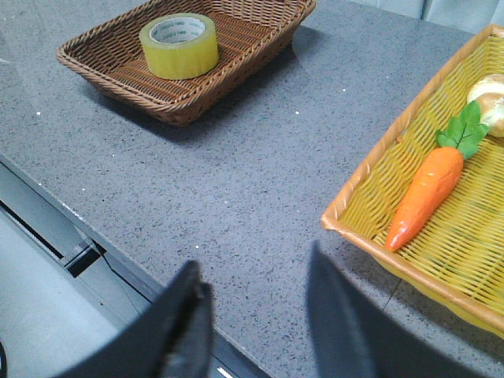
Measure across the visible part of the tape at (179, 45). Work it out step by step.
Actual span ≈ 10.5 cm
Opposite edges: (144, 54), (216, 38)
Span in the image = sqrt((216 - 144)^2 + (54 - 38)^2) = 74 px
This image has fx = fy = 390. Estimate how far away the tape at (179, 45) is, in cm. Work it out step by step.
Distance from the camera = focal length * actual span / span in the image = 390 * 10.5 / 74 = 55.3 cm
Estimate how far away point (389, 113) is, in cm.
52.0
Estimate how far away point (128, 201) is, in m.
0.438
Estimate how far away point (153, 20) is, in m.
0.641
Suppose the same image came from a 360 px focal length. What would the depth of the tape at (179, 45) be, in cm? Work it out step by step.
Distance from the camera = focal length * actual span / span in the image = 360 * 10.5 / 74 = 51.1 cm
